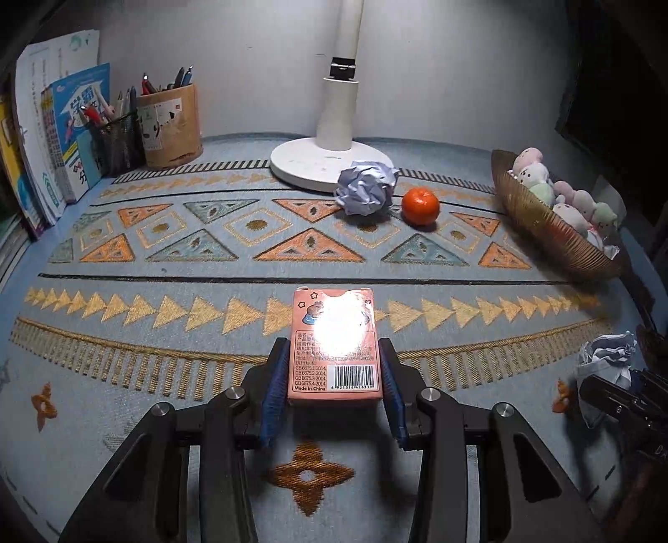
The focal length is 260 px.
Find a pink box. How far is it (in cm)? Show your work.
Position in the image: (335, 362)
Edges: (290, 345), (377, 343)
Apparent size = √((377 − 290)² + (345 − 343)²) = 87 px
Real size ≈ 3.7 cm
Depth = focal length × real size / apparent size = 260 × 3.7 / 87 = 11.1 cm
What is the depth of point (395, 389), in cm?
8.2
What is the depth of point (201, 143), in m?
0.350
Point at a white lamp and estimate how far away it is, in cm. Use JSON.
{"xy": [307, 163], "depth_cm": 28.3}
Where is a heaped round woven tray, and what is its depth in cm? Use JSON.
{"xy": [534, 219], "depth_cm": 20.5}
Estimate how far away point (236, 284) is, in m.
0.174
